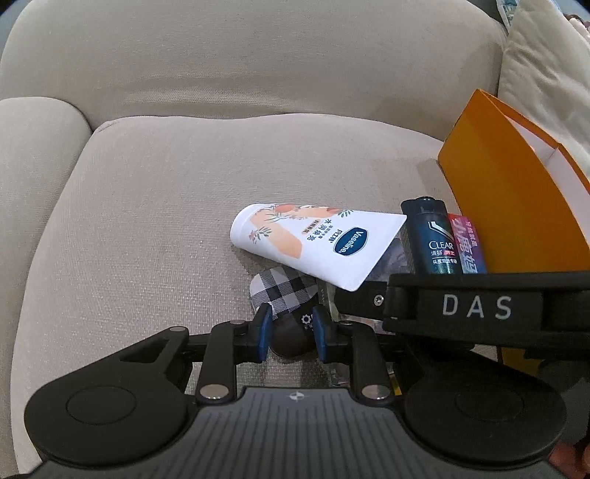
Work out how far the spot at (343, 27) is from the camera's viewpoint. approximately 12 inches
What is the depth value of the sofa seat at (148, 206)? approximately 9 inches
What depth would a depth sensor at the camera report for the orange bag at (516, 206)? approximately 7 inches
